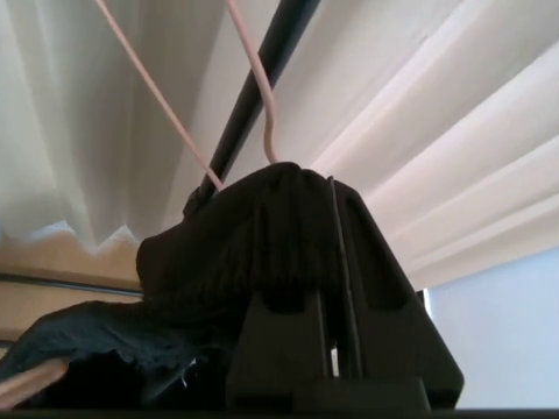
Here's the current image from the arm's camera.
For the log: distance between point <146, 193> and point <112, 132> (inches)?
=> 8.2
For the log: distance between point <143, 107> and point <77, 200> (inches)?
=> 12.4
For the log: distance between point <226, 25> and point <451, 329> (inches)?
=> 48.1
